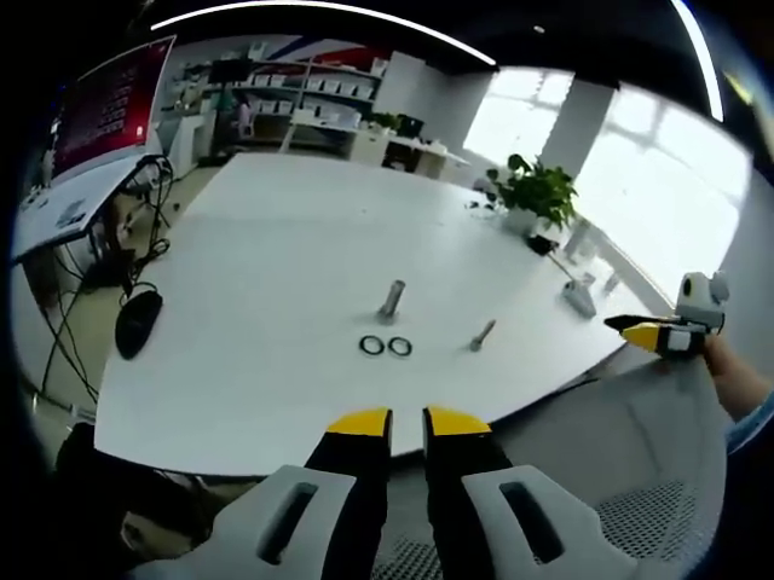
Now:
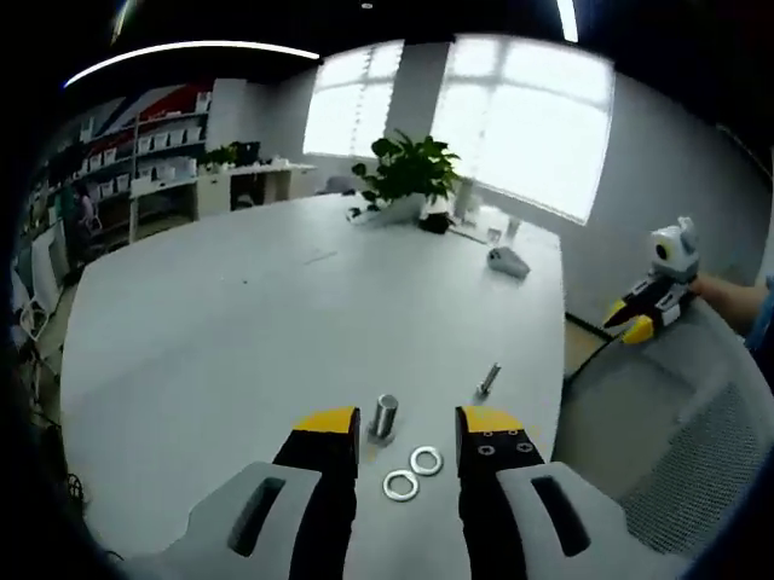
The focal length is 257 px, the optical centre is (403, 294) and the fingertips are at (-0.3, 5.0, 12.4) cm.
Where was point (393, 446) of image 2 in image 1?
[386, 328]
